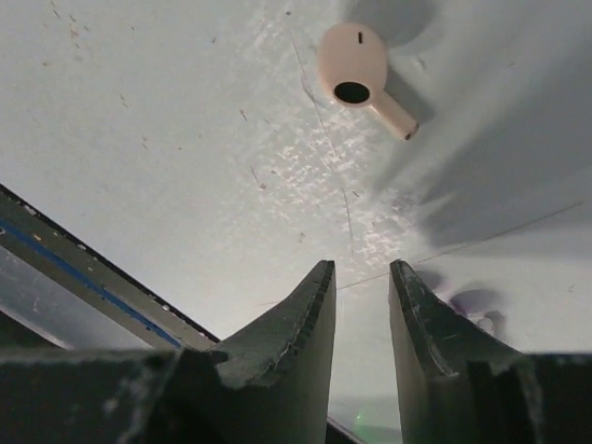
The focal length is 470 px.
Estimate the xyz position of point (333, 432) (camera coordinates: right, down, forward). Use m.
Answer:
(0.033, 0.182, 0.401)

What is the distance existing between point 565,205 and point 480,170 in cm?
2.2

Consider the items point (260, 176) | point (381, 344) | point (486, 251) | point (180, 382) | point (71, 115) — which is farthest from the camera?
point (381, 344)

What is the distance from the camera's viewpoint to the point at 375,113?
0.107 meters

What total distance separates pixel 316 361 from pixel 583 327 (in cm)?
10.4

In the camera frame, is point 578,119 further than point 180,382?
Yes

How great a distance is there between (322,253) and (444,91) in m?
0.094

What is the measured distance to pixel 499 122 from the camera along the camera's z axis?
0.323 feet

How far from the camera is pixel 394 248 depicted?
0.508ft

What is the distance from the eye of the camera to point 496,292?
0.146 meters

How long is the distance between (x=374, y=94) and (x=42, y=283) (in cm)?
43.3

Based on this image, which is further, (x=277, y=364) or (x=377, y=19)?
(x=377, y=19)

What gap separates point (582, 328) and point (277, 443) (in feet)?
0.397

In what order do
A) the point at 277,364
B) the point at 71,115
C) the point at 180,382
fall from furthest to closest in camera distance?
the point at 71,115
the point at 277,364
the point at 180,382

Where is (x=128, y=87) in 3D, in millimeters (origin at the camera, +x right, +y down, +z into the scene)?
(-54, -44, 160)

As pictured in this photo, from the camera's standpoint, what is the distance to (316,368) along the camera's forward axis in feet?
0.271

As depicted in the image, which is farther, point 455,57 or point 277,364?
point 455,57

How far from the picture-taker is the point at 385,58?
96mm

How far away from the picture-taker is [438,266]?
0.151 m

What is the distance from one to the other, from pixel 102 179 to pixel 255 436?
0.196 metres

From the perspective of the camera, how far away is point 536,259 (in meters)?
0.125

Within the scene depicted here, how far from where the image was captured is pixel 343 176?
0.140 metres

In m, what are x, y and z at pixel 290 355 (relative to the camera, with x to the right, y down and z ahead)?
(-0.001, 0.021, 0.075)
